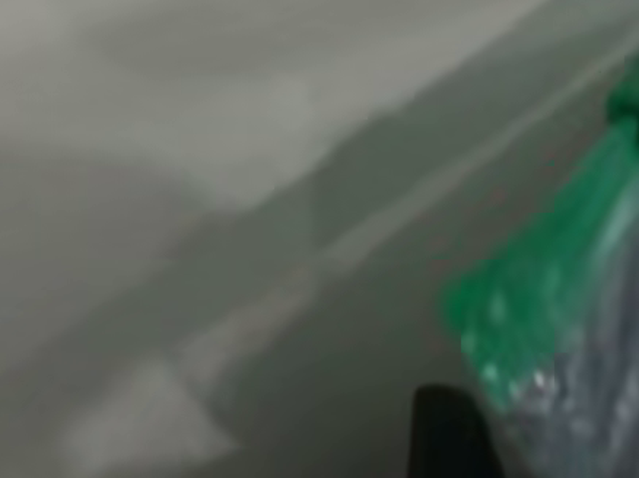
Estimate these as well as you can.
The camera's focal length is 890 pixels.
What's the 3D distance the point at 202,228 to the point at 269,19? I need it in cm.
2.7 centimeters
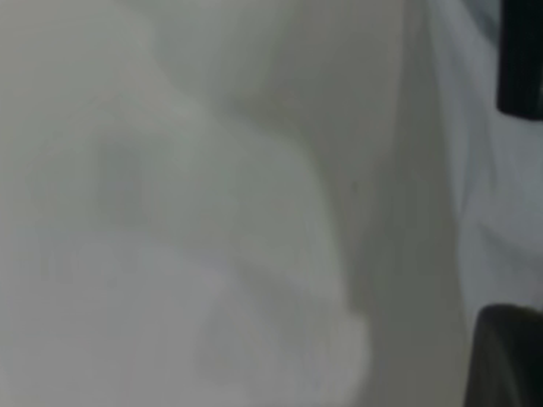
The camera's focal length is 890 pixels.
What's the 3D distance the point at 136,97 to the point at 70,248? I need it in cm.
4.3 centimeters
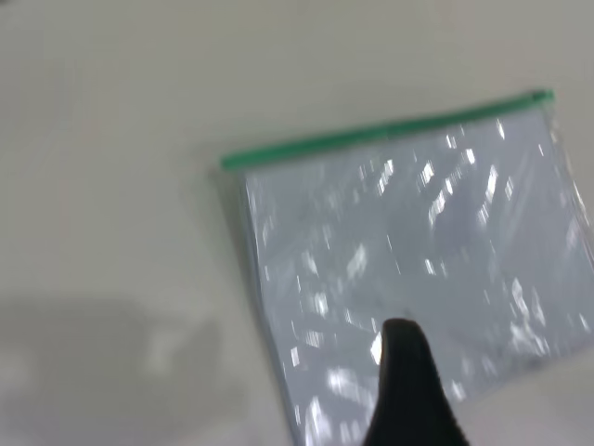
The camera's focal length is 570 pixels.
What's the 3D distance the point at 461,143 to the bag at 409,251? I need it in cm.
10.1 centimeters
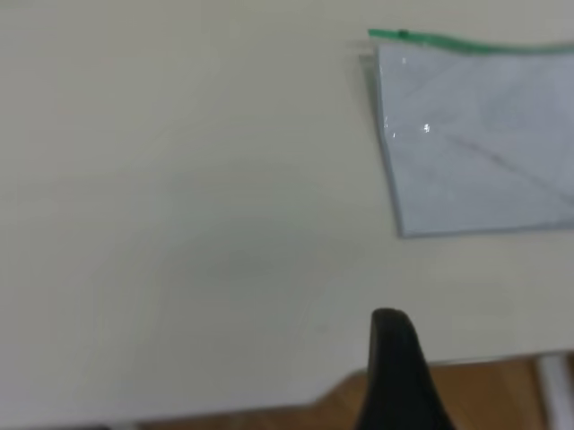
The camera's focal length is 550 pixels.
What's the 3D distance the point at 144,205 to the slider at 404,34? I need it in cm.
33.5 centimeters
